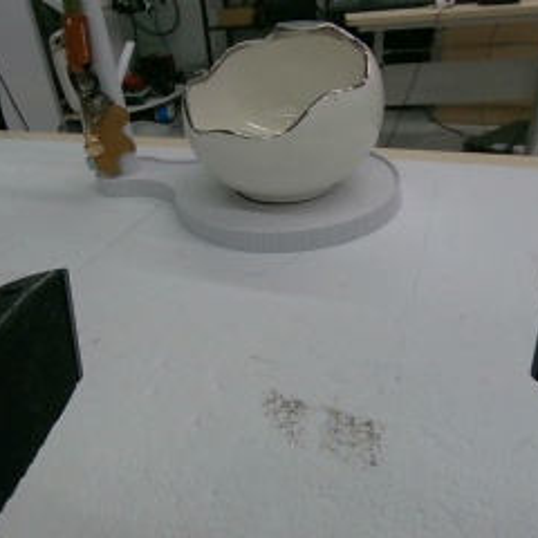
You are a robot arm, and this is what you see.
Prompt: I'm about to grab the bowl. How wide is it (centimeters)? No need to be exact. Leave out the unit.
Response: 12

